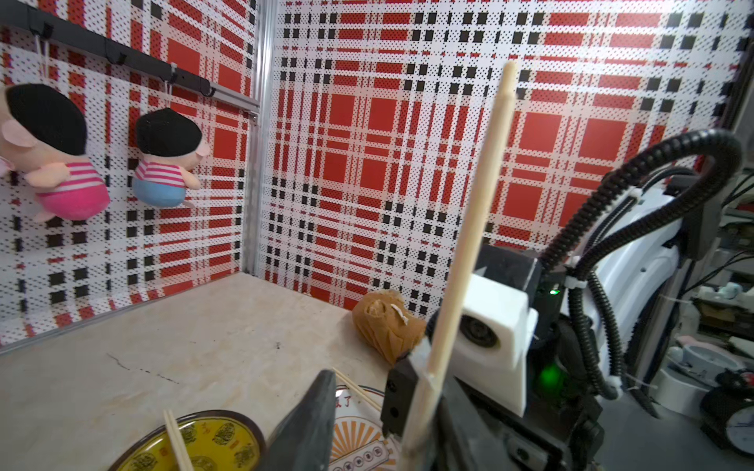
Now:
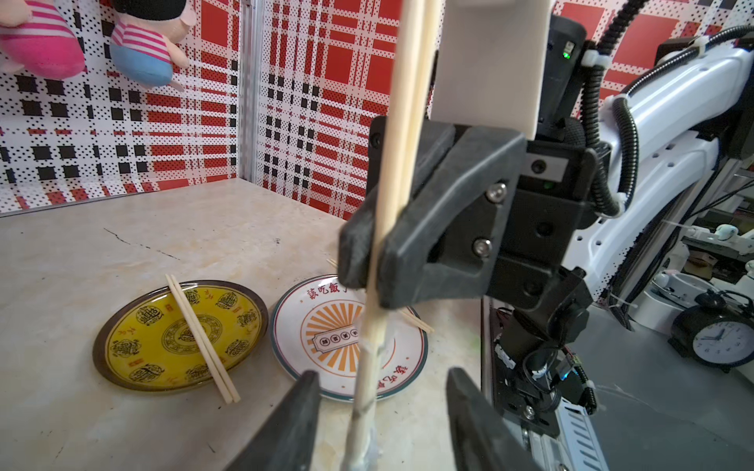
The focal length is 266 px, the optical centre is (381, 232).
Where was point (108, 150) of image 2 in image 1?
[119, 265]
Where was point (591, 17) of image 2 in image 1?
[551, 123]
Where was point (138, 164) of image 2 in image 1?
[146, 273]
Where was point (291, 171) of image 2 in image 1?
[292, 261]
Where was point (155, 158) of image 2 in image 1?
[162, 265]
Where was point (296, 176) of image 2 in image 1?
[297, 265]
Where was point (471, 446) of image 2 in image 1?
on the gripper
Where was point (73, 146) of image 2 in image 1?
[87, 267]
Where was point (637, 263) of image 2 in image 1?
[647, 337]
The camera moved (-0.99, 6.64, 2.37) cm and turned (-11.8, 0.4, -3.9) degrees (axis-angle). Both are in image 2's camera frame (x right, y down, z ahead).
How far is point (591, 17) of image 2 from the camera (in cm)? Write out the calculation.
In image 1: (551, 123)
Lens distortion: small, but non-square pixels can throw off triangulation
Estimated depth ≈ 48.2 cm
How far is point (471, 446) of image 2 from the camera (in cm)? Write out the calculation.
In image 1: it moves with the camera, so can't triangulate
Estimated depth ≈ 6.6 cm
